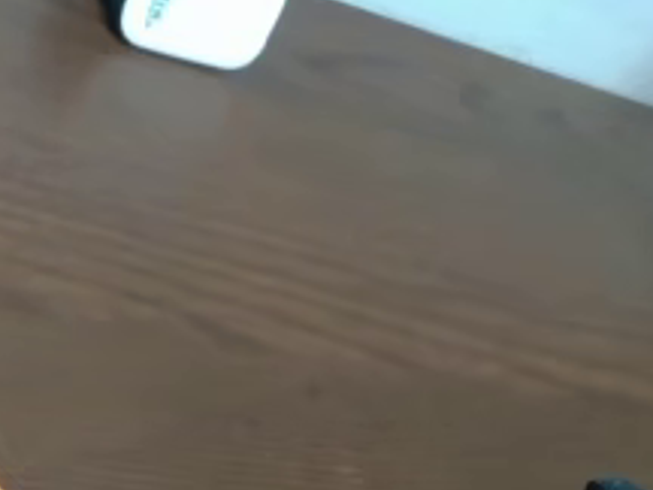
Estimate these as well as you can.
Question: distance camera the spot at pixel (x=92, y=228)
I need it in cm.
Answer: 37.2 cm

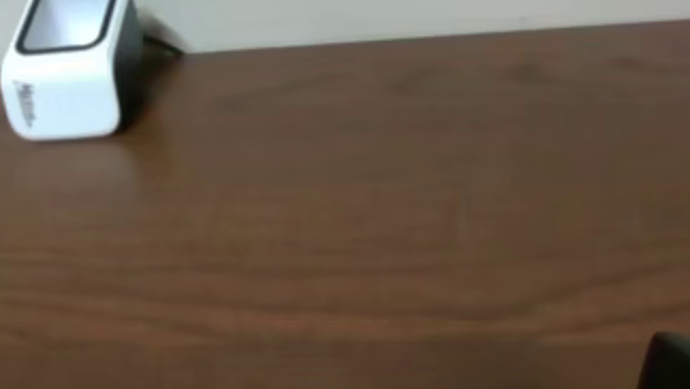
Question: distance camera the spot at pixel (x=1, y=246)
I need it in cm.
Answer: 39.4 cm

